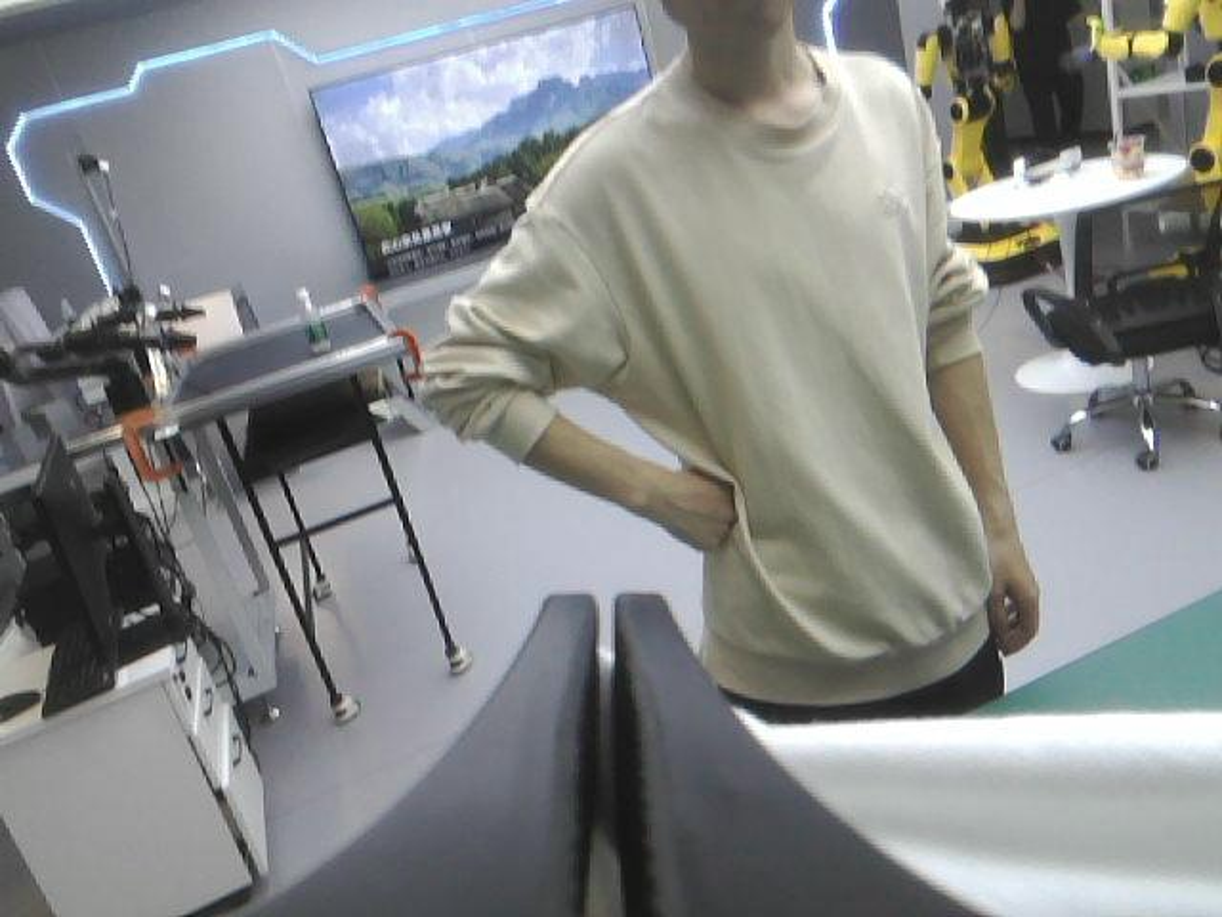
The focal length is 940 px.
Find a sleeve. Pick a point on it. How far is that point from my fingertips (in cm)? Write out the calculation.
Where the fingertips would meet: pixel (615, 659), depth ≈ 12.0 cm
Sleeve: pixel (537, 329), depth ≈ 92.7 cm
Ahead = object depth - fingertip depth = 92.7 - 12.0 = 80.7 cm
Right of the fingertips ≈ -6.6 cm
Down from the fingertips ≈ -11.2 cm
Straight-line distance = sqrt(ahead^2 + right^2 + down^2) = sqrt(80.7^2 + (-6.6)^2 + (-11.2)^2) = 81.7 cm
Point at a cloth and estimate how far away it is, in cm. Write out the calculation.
Location: (757, 285)
Edges: (570, 150), (984, 541)
Apparent size = sqrt((984 - 570)^2 + (541 - 150)^2) = 569 px
Physical size ≈ 58.9 cm
Distance from the camera = focal length * physical size / apparent size = 940 * 58.9 / 569 = 97.3 cm
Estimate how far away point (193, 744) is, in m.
2.23
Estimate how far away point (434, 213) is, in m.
4.67
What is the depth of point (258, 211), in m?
4.54
